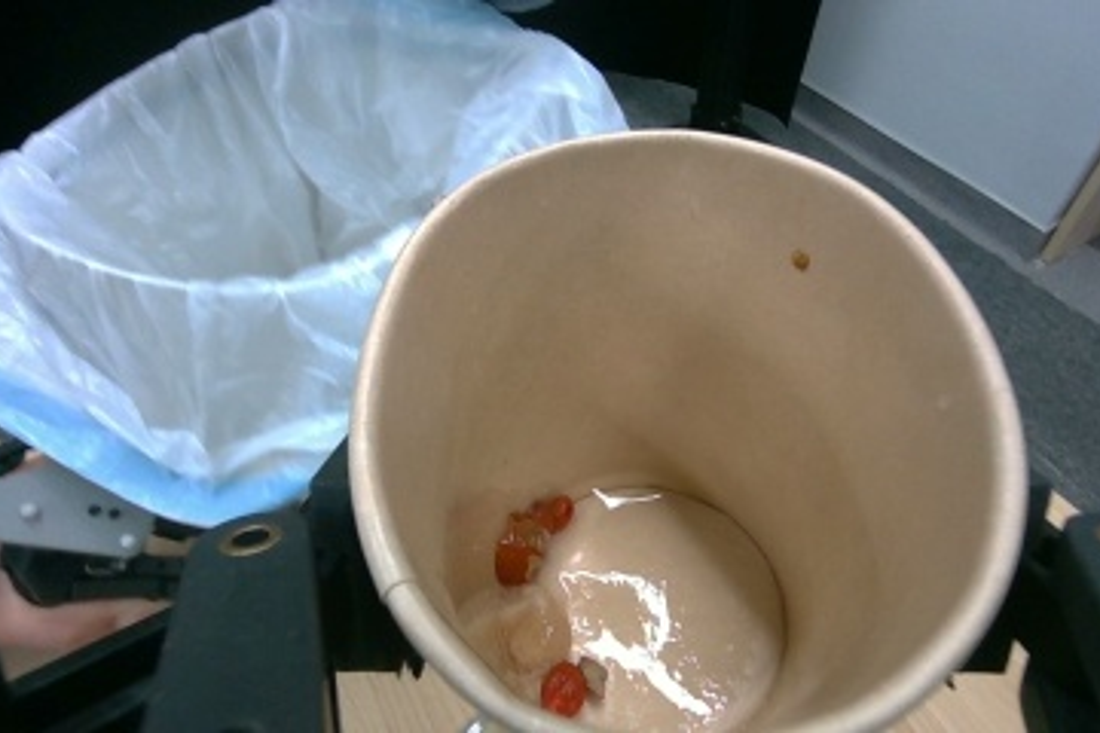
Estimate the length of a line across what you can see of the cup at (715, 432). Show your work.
Physical size ≈ 7.2 cm
Edges: (352, 432), (1022, 432)
Size in the image = 1022 − 352 = 670 px
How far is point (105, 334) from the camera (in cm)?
23.1
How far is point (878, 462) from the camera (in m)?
0.10
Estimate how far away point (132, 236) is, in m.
0.29
